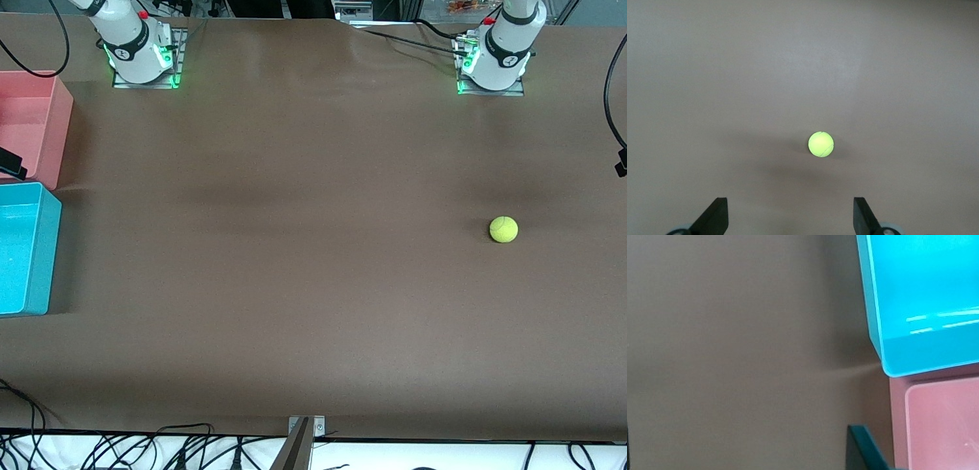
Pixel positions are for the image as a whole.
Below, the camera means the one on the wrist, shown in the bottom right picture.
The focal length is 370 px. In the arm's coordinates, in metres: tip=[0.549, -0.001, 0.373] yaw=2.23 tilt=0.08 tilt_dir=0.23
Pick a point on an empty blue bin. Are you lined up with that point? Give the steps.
Empty blue bin: pixel (863, 239)
Spot straight below the gripper: (763, 290)
Error right in the image ~ 0.123 m
Error up in the image ~ 0.072 m
Image right, in the arm's axes = (cos(yaw), sin(yaw)) = (cos(2.23), sin(2.23)) = (-0.612, 0.790)
Image up, in the arm's axes = (-sin(yaw), cos(yaw)) = (-0.790, -0.612)
Move = error right * image right + error up * image up = 0.123 * (-0.612, 0.790) + 0.072 * (-0.790, -0.612) = (-0.132, 0.053) m
Goal = tip + move = (0.549, -0.001) + (-0.132, 0.053) = (0.417, 0.052) m
Distance to move = sqrt((-0.132)**2 + 0.053**2) = 0.142 m
Lined up (within 0.02 m)? 0.142 >= 0.02, so no
